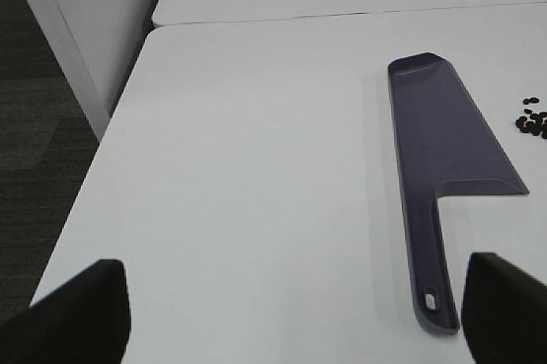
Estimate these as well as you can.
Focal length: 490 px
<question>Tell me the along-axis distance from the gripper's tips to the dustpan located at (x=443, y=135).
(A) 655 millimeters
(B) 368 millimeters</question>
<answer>B</answer>
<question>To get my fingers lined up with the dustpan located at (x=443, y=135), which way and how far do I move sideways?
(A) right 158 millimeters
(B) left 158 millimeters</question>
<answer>A</answer>
